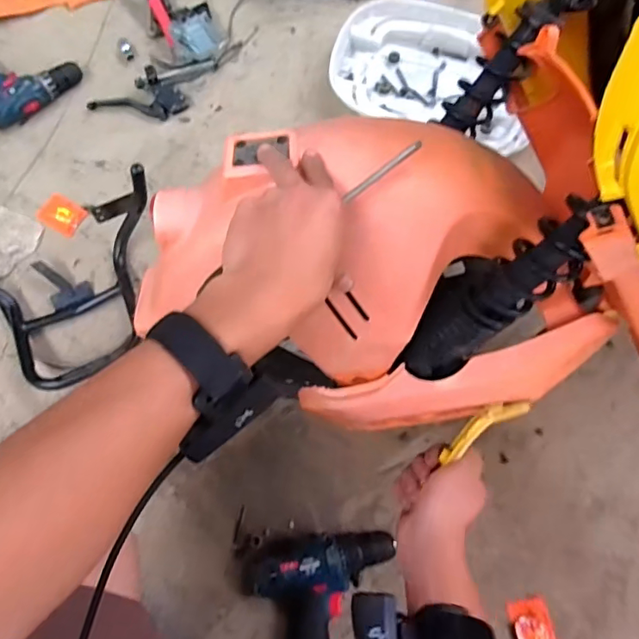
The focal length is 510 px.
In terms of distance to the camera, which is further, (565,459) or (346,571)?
(565,459)

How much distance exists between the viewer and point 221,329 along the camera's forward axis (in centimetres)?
27.9

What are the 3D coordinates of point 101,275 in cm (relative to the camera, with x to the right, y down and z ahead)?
(-34.0, -6.9, 76.5)

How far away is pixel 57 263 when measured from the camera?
745mm

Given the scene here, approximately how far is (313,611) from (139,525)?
0.242 meters

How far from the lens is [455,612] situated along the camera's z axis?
41.6cm

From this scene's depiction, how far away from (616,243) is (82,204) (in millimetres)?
741

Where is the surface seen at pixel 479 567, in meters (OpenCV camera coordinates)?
(0.203, 0.318, 0.723)

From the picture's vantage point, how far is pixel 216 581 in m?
0.683

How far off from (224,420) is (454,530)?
24.2 centimetres

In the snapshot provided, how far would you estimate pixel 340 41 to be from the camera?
867mm

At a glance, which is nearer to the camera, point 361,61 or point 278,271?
point 278,271

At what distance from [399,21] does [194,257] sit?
691mm

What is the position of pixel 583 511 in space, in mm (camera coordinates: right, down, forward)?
(354, 257, 766)

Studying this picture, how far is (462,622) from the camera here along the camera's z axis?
0.412 metres

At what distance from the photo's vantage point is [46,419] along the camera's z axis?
0.806 ft

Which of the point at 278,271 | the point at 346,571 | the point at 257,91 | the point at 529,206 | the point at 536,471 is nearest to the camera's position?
the point at 278,271

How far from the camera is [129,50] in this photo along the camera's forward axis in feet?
2.812

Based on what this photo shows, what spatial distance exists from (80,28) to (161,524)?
857 mm

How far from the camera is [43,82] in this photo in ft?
2.592

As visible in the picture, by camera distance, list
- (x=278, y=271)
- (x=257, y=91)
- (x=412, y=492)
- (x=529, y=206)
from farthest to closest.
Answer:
(x=257, y=91) → (x=412, y=492) → (x=529, y=206) → (x=278, y=271)

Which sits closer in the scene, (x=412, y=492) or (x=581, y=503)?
(x=412, y=492)

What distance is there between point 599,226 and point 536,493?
0.532 metres
